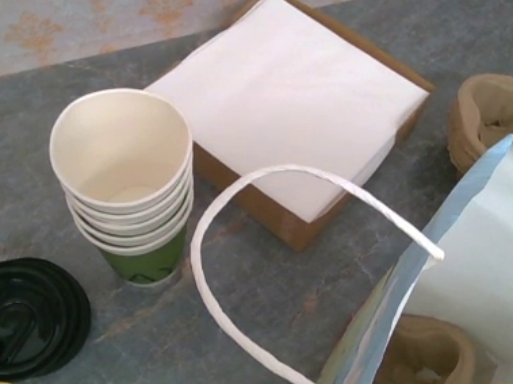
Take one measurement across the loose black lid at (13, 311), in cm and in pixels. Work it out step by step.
True size ≈ 9.0 cm
Opposite edges: (3, 261), (27, 379)
Apparent size = √((27 − 3)² + (379 − 261)²) = 120 px
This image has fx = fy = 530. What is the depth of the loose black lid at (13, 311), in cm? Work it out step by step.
Distance = focal length × true size ÷ apparent size = 530 × 9.0 ÷ 120 = 39.8 cm
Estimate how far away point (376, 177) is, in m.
0.533
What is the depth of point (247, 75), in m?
0.522
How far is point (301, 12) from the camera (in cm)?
56.5
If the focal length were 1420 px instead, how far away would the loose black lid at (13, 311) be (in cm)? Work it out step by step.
Distance = focal length × true size ÷ apparent size = 1420 × 9.0 ÷ 120 = 106.5 cm
